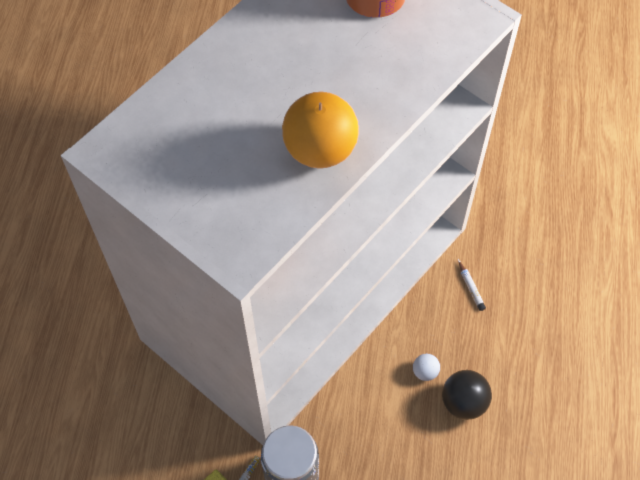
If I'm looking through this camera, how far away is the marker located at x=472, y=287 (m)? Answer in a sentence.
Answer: The marker located at x=472, y=287 sits 1.53 m from the camera.
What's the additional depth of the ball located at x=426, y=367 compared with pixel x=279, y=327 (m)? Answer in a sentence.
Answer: The camera's distance to the ball located at x=426, y=367 is greater than its distance to pixel x=279, y=327 by 0.30 m.
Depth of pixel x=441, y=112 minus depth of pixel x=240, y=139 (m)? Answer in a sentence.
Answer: Pixel x=441, y=112 sits deeper in the scene than pixel x=240, y=139, by 0.22 m.
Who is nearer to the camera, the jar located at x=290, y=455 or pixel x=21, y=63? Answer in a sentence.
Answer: Comparing the jar located at x=290, y=455 and pixel x=21, y=63, the smaller distance from the camera belongs to the jar located at x=290, y=455.
